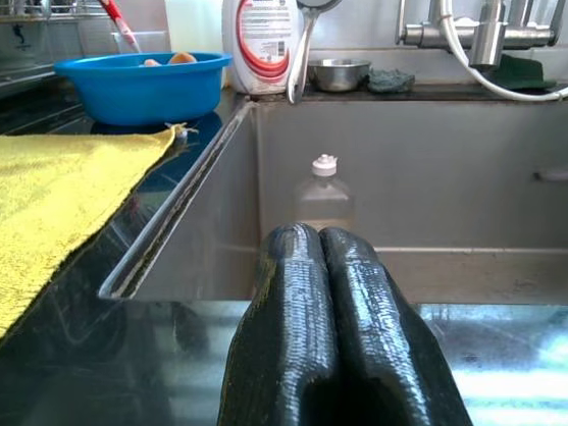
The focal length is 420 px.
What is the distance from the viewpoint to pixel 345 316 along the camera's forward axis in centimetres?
6.5

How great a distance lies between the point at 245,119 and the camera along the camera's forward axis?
447 mm

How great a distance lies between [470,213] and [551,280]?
12.8 cm

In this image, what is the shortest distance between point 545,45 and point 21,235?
0.562m

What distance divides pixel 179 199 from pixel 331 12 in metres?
0.386

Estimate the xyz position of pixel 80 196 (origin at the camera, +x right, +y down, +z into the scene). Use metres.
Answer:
(-0.112, -0.009, 0.228)

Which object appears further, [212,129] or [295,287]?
[212,129]

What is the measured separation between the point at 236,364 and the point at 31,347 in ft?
0.328

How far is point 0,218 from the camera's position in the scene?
207 millimetres

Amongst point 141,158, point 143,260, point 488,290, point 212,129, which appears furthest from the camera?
point 488,290

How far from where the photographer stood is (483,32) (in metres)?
0.337

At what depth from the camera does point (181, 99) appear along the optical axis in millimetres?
369

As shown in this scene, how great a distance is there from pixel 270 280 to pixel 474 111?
19.80 inches

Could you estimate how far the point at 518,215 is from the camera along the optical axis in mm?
550

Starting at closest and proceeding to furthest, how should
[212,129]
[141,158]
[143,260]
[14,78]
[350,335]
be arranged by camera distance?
1. [350,335]
2. [143,260]
3. [141,158]
4. [212,129]
5. [14,78]

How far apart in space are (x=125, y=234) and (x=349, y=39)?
0.439 metres

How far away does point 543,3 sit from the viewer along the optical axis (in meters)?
0.485

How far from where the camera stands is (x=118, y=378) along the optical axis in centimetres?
11.7

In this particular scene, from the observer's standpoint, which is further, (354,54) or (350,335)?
(354,54)

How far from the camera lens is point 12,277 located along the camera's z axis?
6.22 inches

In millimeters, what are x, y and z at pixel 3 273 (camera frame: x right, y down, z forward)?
(-109, 24, 160)

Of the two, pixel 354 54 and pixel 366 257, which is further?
pixel 354 54

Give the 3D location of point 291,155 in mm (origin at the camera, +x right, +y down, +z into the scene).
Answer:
(9, -74, 526)
